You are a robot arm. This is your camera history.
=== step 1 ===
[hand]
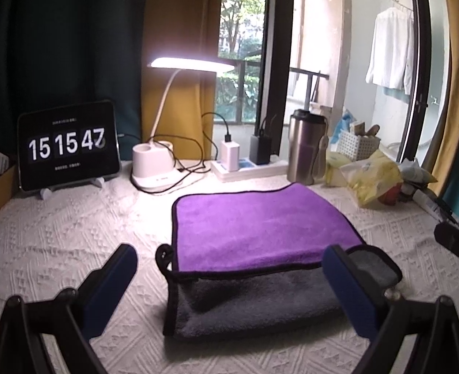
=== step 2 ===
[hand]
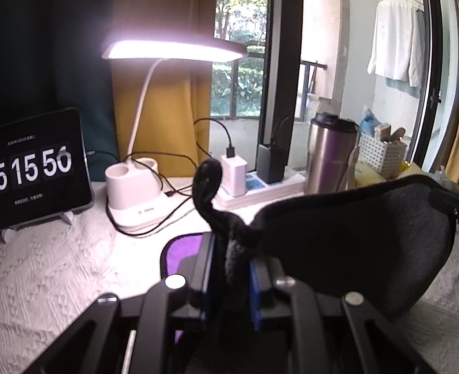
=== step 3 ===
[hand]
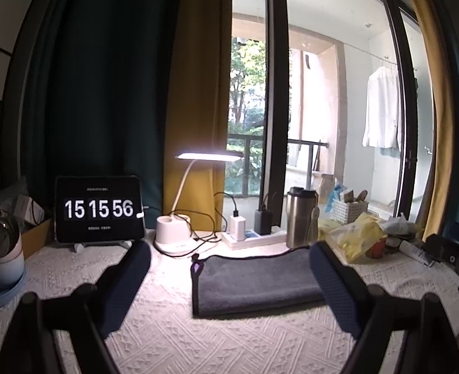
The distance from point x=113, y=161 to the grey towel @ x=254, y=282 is 48.2 centimetres.
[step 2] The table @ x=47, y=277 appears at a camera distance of 20.1 centimetres.
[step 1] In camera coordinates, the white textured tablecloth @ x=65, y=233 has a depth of 28.1 centimetres.
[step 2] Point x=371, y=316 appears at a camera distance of 5.6 centimetres.
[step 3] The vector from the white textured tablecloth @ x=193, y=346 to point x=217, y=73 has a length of 58.1 centimetres.
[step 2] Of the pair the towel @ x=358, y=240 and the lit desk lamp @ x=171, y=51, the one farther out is the lit desk lamp.
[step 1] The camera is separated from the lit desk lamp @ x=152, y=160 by 45.2 centimetres.
